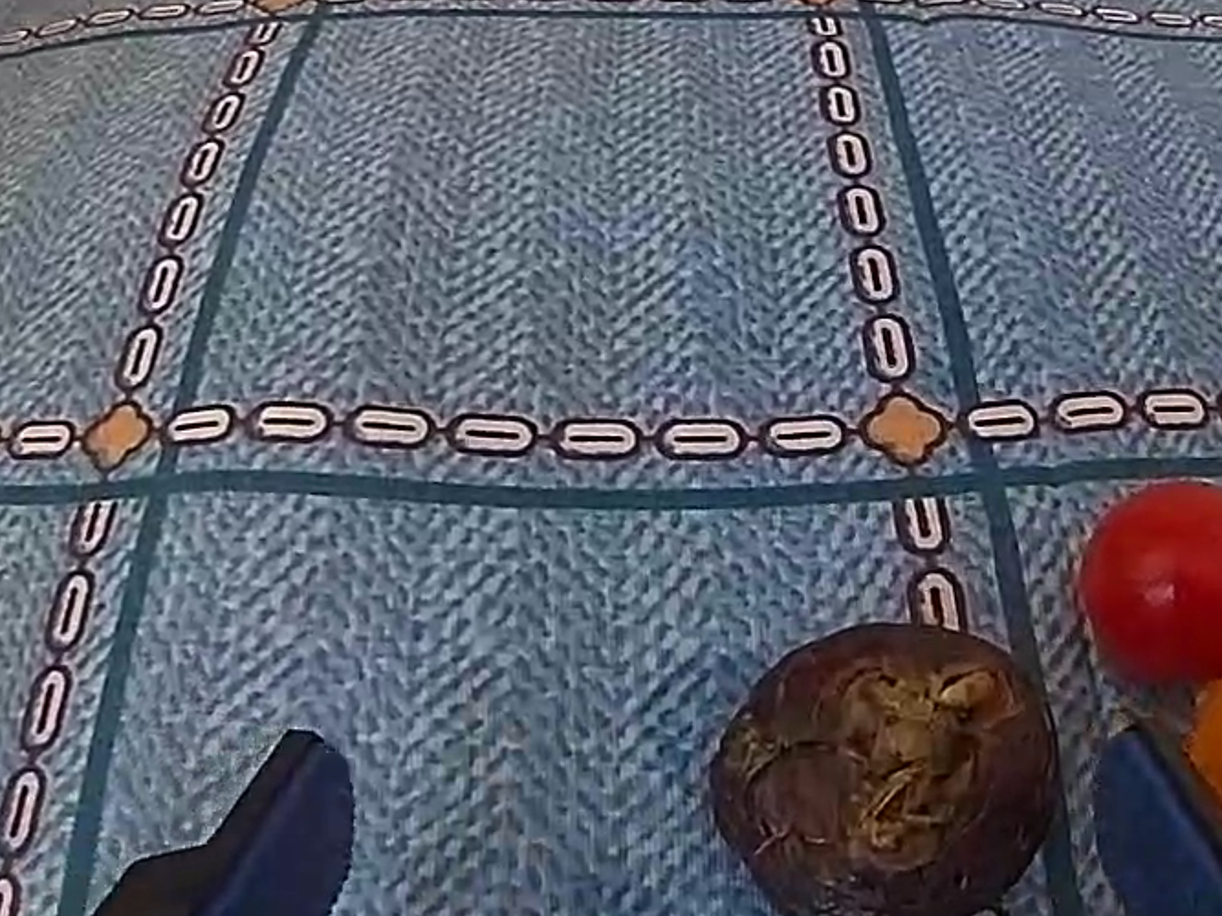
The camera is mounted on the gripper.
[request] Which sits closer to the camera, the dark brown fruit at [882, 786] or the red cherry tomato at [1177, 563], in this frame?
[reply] the dark brown fruit
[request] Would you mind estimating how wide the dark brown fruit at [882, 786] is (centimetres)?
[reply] approx. 4.0 cm
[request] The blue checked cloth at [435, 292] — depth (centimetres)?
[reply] approx. 18.6 cm
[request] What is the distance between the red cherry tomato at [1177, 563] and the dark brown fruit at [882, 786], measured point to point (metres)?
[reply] approx. 0.052 m
